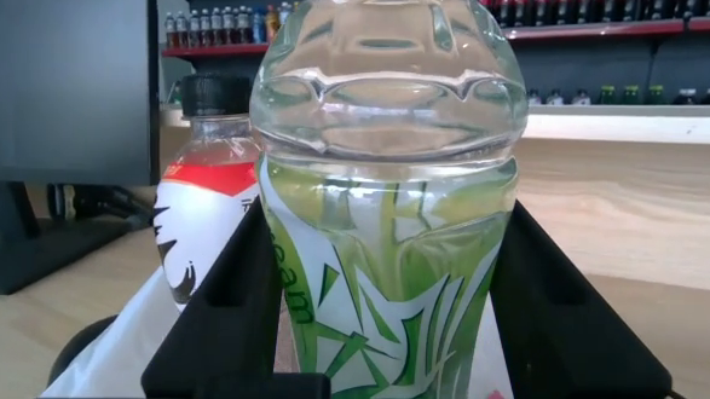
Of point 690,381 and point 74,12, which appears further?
point 74,12

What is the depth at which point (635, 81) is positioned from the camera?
164.1 centimetres

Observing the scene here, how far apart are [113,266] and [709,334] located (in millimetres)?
609

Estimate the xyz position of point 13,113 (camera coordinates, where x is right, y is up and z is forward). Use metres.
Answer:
(-0.392, 0.100, 0.453)

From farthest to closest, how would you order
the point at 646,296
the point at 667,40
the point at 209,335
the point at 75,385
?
the point at 667,40
the point at 646,296
the point at 75,385
the point at 209,335

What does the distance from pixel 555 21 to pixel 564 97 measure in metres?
0.344

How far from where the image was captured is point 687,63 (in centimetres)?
156.6

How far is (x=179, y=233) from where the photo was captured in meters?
0.161

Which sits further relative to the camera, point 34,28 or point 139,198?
point 139,198

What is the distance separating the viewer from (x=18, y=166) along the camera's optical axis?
0.458 m

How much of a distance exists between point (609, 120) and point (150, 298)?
1.111 feet

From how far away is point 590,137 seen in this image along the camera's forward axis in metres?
0.310

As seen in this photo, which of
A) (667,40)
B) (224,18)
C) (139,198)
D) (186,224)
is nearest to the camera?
(186,224)

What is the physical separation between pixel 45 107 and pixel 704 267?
2.368 ft

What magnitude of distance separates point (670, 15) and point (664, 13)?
2.5 centimetres

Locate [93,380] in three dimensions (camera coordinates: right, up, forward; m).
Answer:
(-0.124, -0.086, 0.187)

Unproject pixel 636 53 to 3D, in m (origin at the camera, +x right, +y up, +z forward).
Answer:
(1.141, 0.592, 1.610)

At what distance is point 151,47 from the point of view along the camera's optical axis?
0.415m

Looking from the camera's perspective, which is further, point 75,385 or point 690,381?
point 690,381

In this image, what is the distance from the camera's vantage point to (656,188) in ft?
1.289

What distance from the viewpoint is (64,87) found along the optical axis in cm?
43.5

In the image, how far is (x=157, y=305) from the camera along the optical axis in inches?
8.46

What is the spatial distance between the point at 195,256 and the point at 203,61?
2137 millimetres
